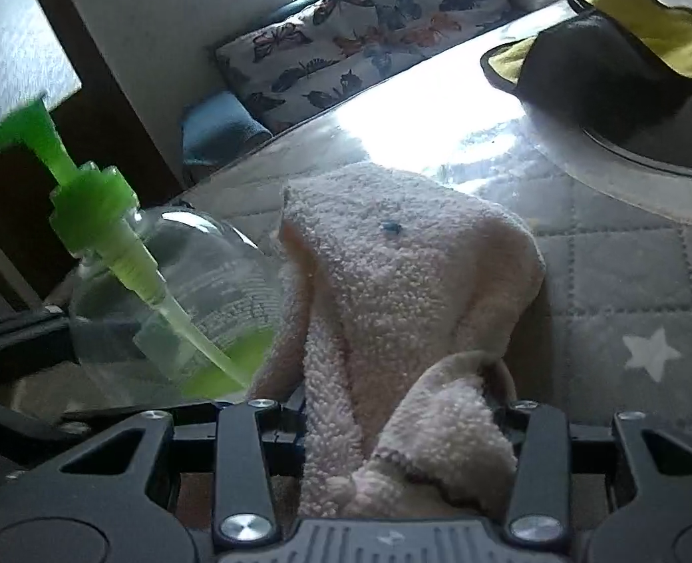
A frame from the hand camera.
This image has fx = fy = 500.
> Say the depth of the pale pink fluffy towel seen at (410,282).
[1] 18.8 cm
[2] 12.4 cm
[2]
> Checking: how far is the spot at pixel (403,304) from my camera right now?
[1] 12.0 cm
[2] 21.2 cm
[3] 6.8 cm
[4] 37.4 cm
[1]
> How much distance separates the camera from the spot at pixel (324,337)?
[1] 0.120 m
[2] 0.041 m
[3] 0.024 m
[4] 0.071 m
[1]
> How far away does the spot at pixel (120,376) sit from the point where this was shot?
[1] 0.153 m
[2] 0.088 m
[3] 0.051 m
[1]
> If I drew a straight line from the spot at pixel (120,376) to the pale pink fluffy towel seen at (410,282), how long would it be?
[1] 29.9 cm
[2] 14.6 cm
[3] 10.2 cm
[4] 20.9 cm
[3]
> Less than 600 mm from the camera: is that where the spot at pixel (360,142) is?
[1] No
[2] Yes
[2]
